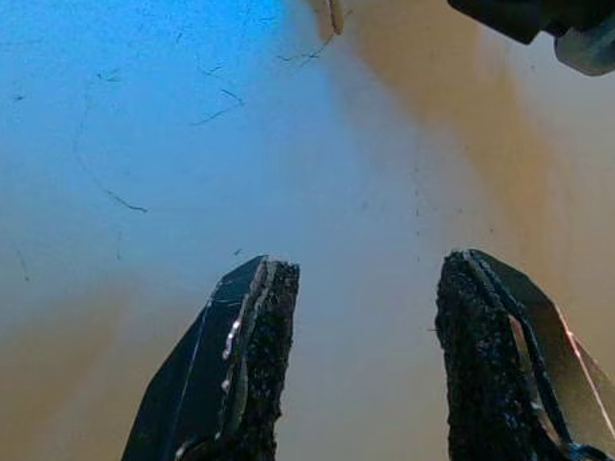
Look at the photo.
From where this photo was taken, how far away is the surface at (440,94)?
23 centimeters

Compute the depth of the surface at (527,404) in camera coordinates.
7 centimeters

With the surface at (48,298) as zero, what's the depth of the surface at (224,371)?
-10 centimeters

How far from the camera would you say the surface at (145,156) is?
17 centimeters

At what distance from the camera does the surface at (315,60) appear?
19 centimeters

